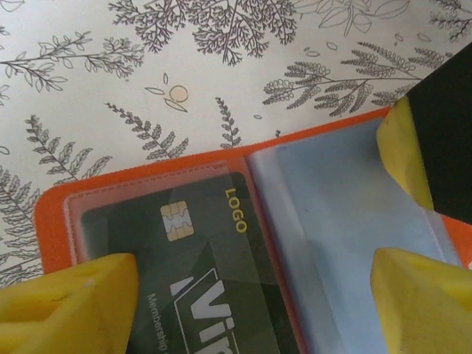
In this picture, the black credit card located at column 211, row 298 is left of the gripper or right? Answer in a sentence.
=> Relative to the gripper, the black credit card located at column 211, row 298 is on the left.
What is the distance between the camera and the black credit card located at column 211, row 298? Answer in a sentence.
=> The depth at the black credit card located at column 211, row 298 is 11 cm.
